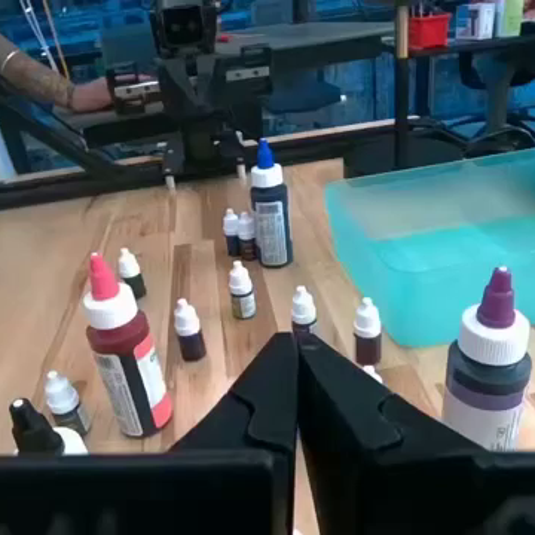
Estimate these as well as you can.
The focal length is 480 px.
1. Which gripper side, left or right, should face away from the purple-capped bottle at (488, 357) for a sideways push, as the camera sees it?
left
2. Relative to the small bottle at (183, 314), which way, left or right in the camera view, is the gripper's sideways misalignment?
right
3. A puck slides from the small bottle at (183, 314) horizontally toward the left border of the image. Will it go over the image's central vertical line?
no
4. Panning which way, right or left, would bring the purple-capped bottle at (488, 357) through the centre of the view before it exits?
right
